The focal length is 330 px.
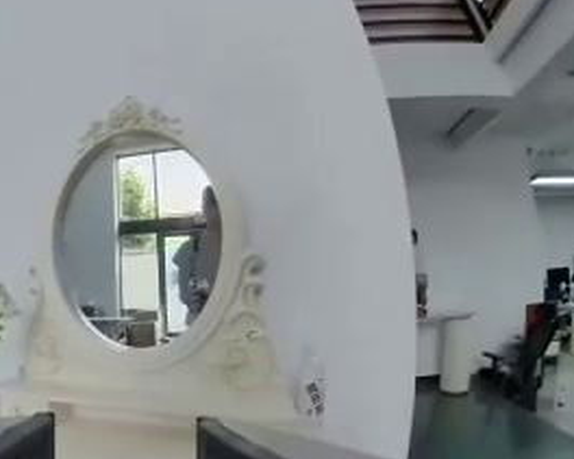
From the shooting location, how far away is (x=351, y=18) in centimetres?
91.4

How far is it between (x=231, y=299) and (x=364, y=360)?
0.32m

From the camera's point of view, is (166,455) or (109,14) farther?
(109,14)

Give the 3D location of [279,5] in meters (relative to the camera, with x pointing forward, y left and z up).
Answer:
(0.892, -0.025, 0.628)

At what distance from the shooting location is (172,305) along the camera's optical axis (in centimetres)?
73.3

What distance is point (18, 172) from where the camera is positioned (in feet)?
2.24

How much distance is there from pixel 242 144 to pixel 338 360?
531 millimetres

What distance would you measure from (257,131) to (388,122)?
1.061 ft

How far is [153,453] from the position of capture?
2.051ft

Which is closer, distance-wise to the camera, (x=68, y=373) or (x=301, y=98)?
(x=68, y=373)

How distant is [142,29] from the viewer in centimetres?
82.3

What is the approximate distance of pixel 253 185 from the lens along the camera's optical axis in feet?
2.55

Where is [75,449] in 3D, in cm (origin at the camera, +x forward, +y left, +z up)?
(58.7, 46.7, -55.4)

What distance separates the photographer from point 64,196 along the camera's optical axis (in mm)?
707

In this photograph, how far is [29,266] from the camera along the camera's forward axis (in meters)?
0.65

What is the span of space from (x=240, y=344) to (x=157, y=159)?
492mm

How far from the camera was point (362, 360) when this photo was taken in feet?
2.44

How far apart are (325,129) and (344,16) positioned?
14.64 inches

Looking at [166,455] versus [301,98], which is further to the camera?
[301,98]

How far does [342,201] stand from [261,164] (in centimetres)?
20.0

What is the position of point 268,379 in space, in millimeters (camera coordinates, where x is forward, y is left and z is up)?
(699, 23, -323)
